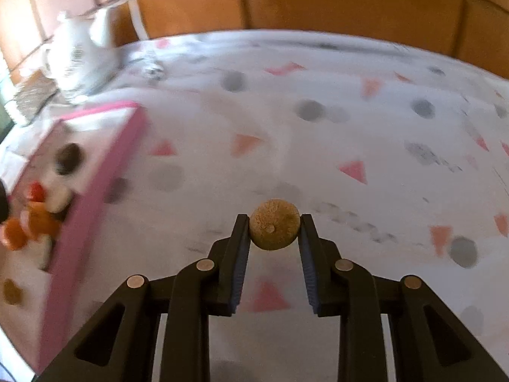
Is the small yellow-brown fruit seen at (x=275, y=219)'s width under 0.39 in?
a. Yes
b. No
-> b
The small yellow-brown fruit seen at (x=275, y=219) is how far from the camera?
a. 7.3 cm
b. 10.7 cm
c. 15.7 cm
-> b
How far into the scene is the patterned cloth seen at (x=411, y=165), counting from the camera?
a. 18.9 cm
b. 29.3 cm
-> a
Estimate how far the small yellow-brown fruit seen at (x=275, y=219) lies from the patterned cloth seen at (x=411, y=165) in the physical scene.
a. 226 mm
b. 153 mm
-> b
